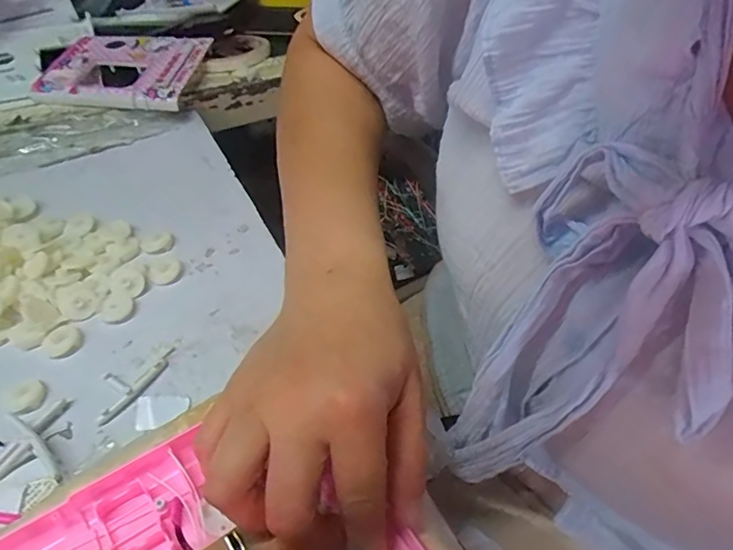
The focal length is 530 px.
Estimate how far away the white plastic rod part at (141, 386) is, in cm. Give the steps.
Edge pixels: (98, 425), (174, 350)
Physical size ≈ 6.6 cm
Apparent size = √((174 - 98)² + (425 - 350)²) = 107 px
Distance from the camera = focal length · physical size / apparent size = 530 · 6.6 / 107 = 32.7 cm
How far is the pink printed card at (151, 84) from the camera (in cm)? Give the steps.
Edge pixels: (30, 95), (212, 39)
Physical size ≈ 19.4 cm
Apparent size = √((212 - 30)² + (95 - 39)²) = 190 px
Distance from the camera = focal length · physical size / apparent size = 530 · 19.4 / 190 = 54.1 cm
